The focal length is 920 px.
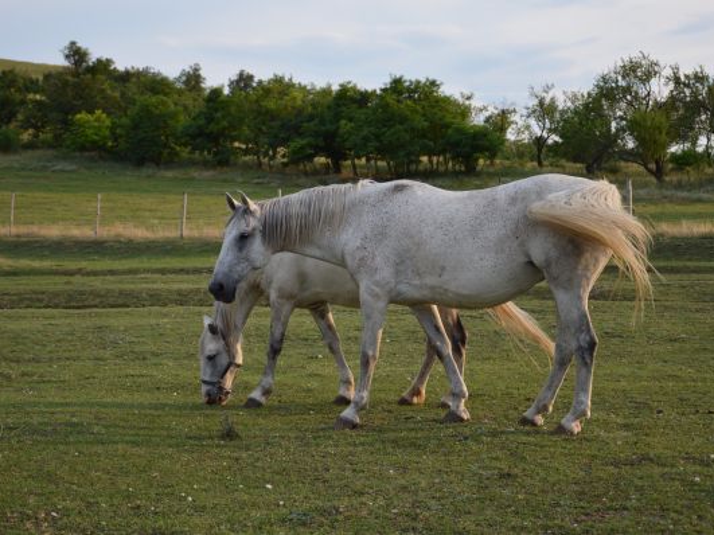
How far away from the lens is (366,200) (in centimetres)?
919

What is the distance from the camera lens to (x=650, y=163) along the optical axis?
214 feet

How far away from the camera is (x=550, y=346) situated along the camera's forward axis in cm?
1007

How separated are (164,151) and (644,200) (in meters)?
43.7

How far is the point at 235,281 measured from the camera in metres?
9.15

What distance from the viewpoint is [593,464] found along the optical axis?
714 centimetres

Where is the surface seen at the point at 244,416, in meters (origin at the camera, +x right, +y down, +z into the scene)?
(-1.18, 1.55, 9.63)

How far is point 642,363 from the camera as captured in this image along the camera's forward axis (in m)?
12.2

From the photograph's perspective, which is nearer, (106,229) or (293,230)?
(293,230)

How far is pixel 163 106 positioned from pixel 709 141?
43818mm

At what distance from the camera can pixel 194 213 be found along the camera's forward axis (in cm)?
4641

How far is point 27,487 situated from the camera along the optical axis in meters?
6.83

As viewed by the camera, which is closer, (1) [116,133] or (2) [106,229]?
(2) [106,229]

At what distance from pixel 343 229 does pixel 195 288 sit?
12.8 metres

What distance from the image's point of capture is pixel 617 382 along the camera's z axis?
35.7 feet

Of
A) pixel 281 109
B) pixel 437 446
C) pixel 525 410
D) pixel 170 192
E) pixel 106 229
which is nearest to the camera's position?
pixel 437 446

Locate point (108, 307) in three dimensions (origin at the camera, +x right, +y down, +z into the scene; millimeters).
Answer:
(-5260, 839, 19521)

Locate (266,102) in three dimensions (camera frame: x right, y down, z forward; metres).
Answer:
(-7.42, -13.57, 75.81)

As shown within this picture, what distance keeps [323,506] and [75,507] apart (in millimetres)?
1707

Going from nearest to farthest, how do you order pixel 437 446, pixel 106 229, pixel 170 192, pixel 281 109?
pixel 437 446 → pixel 106 229 → pixel 170 192 → pixel 281 109

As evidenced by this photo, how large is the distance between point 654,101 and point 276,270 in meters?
67.6

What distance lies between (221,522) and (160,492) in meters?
0.86
